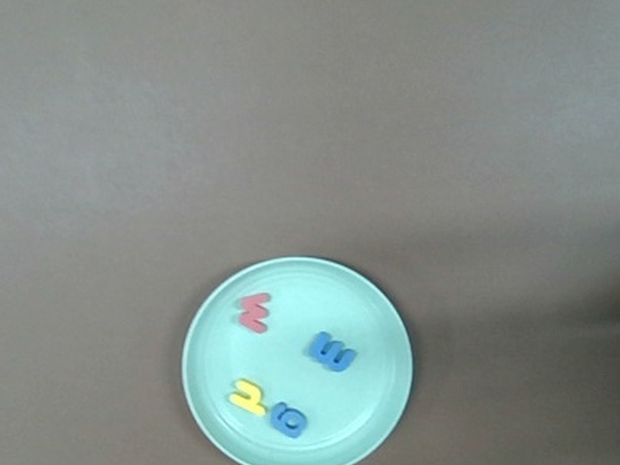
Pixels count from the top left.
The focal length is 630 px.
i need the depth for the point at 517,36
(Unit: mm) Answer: About 548 mm.
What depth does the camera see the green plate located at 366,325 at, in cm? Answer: About 55 cm.
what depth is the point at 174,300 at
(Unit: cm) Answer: About 55 cm.
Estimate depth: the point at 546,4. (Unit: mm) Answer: About 548 mm.
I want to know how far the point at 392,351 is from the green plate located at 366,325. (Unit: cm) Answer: About 3 cm.
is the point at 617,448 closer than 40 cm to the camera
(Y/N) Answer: N.
